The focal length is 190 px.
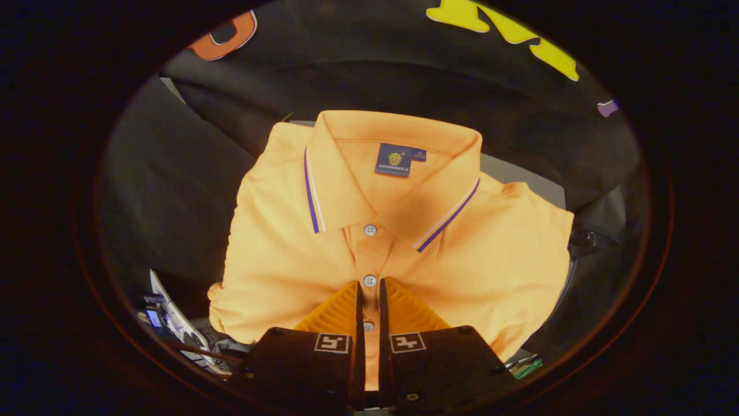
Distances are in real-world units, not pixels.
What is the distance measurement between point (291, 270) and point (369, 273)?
0.062 meters

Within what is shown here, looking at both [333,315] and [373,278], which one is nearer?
[333,315]

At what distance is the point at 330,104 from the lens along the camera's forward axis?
0.497 metres

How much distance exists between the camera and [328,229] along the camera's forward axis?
136mm

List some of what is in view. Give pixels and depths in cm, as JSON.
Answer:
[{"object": "orange polo shirt", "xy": [277, 254], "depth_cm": 13.3}]

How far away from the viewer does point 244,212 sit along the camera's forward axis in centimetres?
14.4

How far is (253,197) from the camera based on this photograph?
148 mm

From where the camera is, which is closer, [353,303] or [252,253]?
[353,303]

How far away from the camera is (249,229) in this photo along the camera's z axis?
139mm

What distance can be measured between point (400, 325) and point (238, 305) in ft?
0.490

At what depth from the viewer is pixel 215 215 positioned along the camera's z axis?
58.9cm

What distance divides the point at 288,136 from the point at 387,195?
12.6 cm

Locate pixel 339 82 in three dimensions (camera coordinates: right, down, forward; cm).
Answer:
(-9.8, -40.5, 38.6)

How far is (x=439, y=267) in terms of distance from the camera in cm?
12.5

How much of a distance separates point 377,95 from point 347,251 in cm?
50.6

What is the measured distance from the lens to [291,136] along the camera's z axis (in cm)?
16.3

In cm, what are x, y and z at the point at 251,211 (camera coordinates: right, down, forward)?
(-11.3, 0.1, 14.4)

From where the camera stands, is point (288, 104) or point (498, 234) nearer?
point (498, 234)
